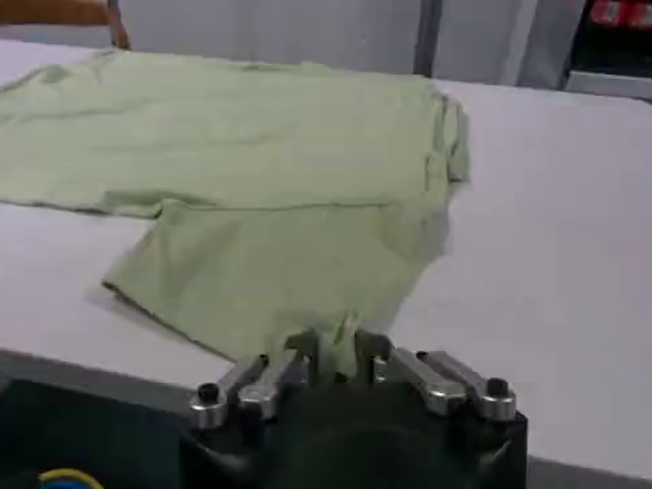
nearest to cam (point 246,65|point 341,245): point 341,245
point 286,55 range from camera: 1702 millimeters
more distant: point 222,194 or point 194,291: point 222,194
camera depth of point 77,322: 243 millimeters
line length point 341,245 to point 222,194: 120 millimeters
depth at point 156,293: 259 millimeters
